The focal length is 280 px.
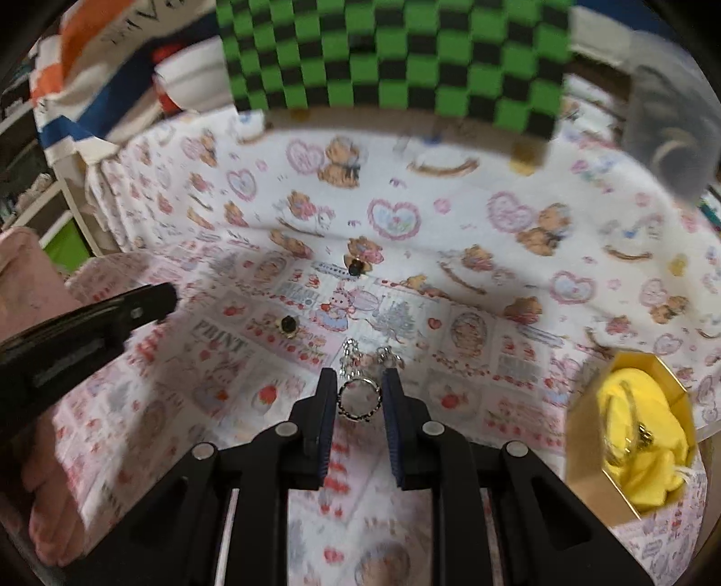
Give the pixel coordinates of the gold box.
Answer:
(588, 452)

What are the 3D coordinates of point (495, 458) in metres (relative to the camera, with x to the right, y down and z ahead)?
(0.039, 0.047, 0.062)

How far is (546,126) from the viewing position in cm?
8.1

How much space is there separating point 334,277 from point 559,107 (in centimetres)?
19.6

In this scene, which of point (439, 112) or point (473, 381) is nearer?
point (439, 112)

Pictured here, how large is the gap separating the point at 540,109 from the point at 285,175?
16.5cm

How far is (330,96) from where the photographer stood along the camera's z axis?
0.364 ft

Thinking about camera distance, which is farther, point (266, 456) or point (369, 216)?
point (369, 216)

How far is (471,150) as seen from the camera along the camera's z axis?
12.3cm

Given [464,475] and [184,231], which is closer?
[464,475]

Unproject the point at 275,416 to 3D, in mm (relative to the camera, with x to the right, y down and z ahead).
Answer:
(-51, 73, 149)

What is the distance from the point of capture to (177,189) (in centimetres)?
24.2

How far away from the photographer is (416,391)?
16.1 cm

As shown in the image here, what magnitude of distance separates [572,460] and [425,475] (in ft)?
0.441

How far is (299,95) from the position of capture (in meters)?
0.115

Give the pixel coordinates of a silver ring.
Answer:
(359, 400)

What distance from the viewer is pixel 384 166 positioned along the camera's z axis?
0.497 ft

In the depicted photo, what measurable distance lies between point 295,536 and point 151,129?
401 mm

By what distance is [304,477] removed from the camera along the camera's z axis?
0.061 metres
